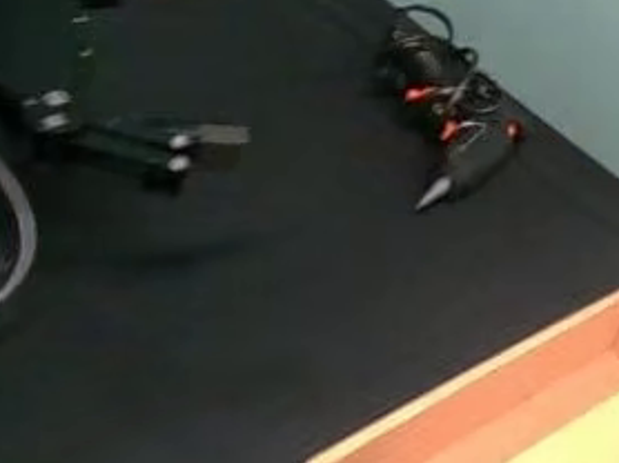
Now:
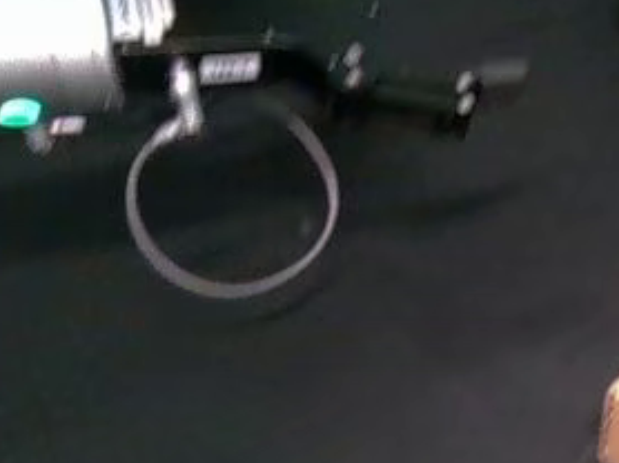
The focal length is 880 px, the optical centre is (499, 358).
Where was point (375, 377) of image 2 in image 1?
[57, 436]
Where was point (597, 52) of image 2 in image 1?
[345, 116]
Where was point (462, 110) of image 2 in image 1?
[175, 167]
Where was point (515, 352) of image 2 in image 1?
[218, 418]
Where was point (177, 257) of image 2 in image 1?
out of view
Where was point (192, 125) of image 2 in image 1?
out of view
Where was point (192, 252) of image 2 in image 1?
out of view
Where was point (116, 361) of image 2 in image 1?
out of view
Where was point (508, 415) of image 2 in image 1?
out of view
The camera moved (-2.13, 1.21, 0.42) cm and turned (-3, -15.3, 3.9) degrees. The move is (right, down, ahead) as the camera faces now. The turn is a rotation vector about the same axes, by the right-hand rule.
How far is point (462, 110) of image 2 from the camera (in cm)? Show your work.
In image 1: (175, 167)
Lens distortion: small
With the camera's turn undone = (175, 167) rotated by (3, 15.3, -3.9) degrees = (408, 145)
Parallax in x = 408 - 462 = -54 px
Pixels from centre = 408 - 499 = -91 px
Depth = (focal length * move right - pixels from centre * move ahead) / parallax = (880 * (-2.13) - (-91) * 0.42) / (-54) = (-1874.4 - (-38.22)) / (-54) = -1836.18 / (-54) = 34.0 cm
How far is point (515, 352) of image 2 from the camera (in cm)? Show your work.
In image 1: (218, 418)
Lens distortion: small
With the camera's turn undone = (218, 418) rotated by (3, 15.3, -3.9) degrees = (465, 380)
Parallax in x = 465 - 515 = -50 px
Pixels from centre = 465 - 499 = -34 px
Depth = (focal length * move right - pixels from centre * move ahead) / parallax = (880 * (-2.13) - (-34) * 0.42) / (-50) = (-1874.4 - (-14.28)) / (-50) = -1860.12 / (-50) = 37.2 cm
